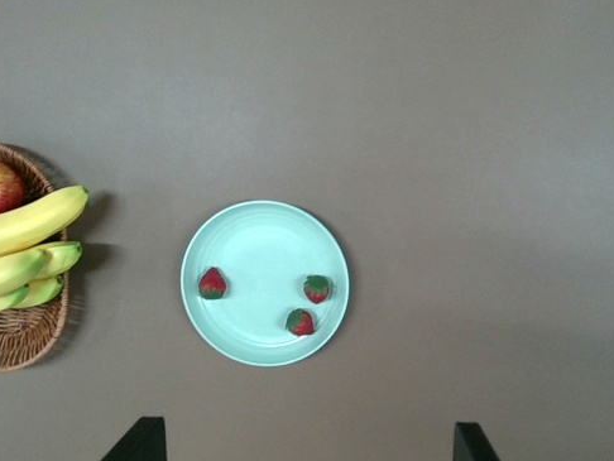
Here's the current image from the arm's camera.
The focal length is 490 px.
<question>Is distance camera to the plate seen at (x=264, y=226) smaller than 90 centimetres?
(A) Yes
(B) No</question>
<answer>(A)</answer>
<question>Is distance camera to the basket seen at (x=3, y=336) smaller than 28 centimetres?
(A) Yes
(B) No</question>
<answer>(B)</answer>
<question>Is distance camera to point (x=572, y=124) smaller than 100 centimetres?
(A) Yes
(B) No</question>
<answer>(A)</answer>
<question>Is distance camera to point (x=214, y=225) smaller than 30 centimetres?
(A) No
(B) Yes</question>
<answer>(A)</answer>
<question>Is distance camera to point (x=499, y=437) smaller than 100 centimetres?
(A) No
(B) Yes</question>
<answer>(B)</answer>
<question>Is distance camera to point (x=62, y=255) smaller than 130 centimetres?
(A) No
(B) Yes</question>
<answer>(B)</answer>
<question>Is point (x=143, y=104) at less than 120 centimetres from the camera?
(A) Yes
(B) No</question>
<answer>(A)</answer>
